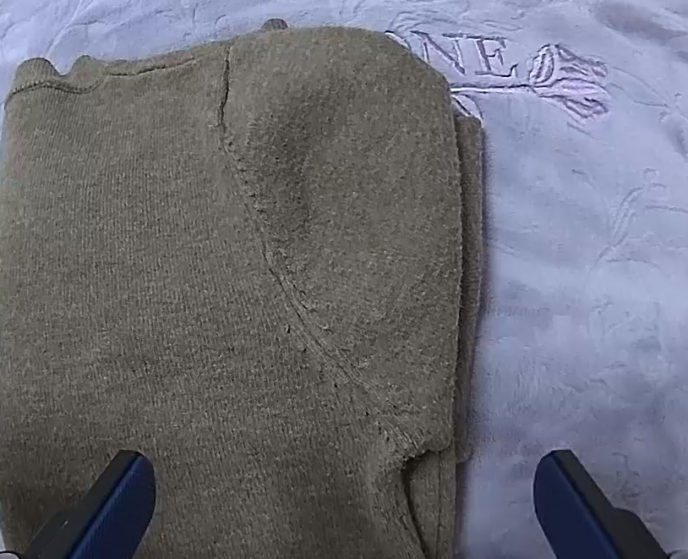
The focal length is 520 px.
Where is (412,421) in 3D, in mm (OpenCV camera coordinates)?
(22, 46, 162)

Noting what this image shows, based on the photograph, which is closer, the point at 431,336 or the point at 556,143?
the point at 431,336

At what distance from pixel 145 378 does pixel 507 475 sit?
0.144 m

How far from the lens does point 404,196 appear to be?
0.182 m

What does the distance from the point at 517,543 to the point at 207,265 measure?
16.5 centimetres

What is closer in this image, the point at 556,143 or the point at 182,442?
the point at 182,442

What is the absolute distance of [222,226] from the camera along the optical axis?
18.6 centimetres

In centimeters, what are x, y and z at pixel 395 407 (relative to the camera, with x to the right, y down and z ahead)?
(1.7, 4.1, 16.5)

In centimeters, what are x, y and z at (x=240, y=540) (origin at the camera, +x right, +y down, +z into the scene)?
(-3.7, 9.2, 16.5)

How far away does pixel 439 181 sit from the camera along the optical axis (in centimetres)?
18.3

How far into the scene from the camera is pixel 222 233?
0.185 meters

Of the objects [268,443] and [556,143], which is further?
[556,143]

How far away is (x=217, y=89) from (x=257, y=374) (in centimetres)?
11.8

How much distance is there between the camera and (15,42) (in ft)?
0.949

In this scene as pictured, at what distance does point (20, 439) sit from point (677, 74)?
34.3 centimetres

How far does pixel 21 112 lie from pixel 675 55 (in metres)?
0.330

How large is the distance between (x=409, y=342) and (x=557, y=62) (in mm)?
162

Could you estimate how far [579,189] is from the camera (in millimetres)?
214

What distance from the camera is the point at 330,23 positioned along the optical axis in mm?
249

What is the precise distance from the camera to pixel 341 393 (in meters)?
0.170

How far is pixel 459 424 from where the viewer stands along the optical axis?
18.9 cm
